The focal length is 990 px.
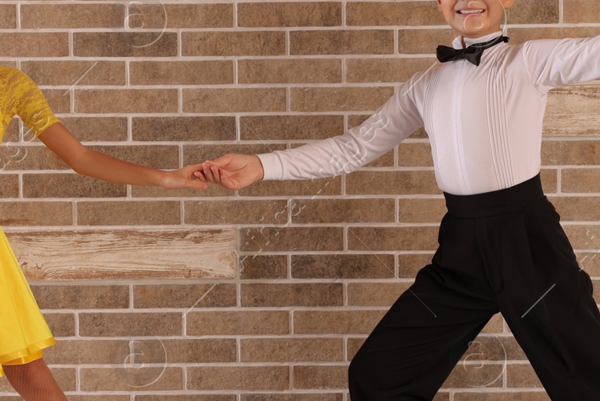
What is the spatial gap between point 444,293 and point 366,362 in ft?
0.97

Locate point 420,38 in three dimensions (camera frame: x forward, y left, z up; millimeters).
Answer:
(3206, -391, 525)

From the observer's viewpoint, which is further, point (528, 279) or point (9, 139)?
point (9, 139)

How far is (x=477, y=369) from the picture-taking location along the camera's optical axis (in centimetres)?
330

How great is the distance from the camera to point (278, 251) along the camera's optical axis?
329 cm

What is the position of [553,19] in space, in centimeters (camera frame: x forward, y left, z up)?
(318, -82, 58)

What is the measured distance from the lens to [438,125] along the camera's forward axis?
9.19 feet

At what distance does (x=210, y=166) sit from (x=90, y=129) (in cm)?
57

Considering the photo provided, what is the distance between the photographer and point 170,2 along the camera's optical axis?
10.6 ft

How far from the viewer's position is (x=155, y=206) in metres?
3.28

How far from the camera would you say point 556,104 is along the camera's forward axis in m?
3.21

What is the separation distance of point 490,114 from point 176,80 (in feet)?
3.53

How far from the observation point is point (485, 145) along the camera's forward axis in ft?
8.95

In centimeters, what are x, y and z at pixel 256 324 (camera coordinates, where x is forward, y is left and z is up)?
(331, 14, -41)

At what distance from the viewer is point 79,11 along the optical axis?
3.23m

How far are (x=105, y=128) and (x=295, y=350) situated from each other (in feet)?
3.17

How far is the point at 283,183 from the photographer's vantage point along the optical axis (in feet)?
10.8

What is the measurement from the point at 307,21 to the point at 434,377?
1.20m

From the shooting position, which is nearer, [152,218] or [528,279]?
[528,279]

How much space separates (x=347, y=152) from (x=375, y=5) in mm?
560

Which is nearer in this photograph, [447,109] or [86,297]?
[447,109]
